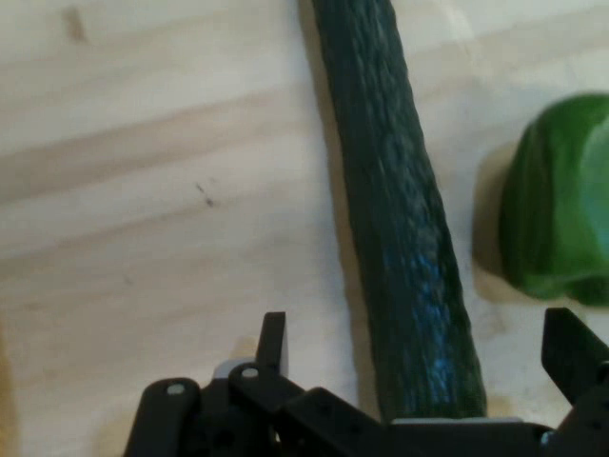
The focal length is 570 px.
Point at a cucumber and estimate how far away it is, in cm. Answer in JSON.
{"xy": [423, 352], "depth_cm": 21.3}
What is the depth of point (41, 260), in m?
0.251
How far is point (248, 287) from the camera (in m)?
0.252
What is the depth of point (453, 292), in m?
0.223
